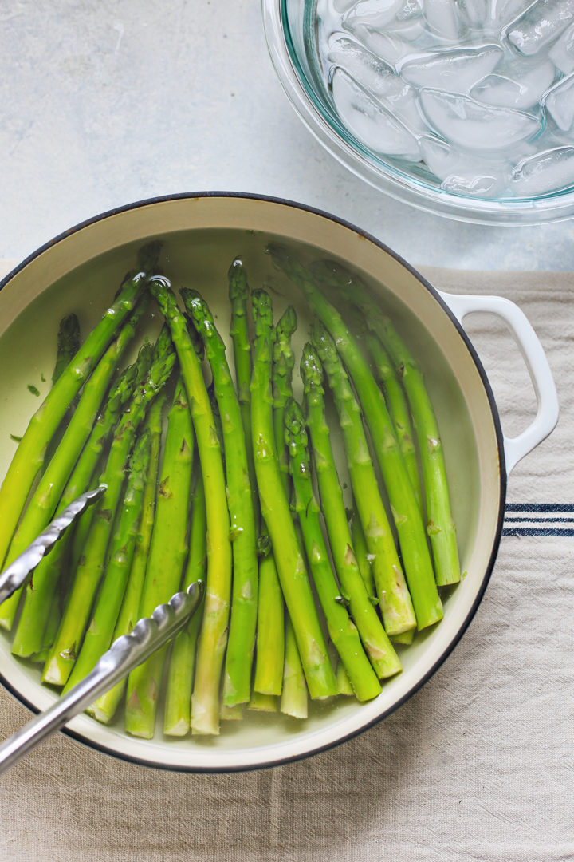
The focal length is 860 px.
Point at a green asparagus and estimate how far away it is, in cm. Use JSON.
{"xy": [215, 523], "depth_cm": 41.3}
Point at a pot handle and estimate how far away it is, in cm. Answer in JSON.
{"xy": [530, 361], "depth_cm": 39.5}
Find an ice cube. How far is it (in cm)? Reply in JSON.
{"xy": [476, 121], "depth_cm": 40.8}
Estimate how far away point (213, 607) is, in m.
0.408
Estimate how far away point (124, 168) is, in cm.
45.4
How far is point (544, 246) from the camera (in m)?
0.454
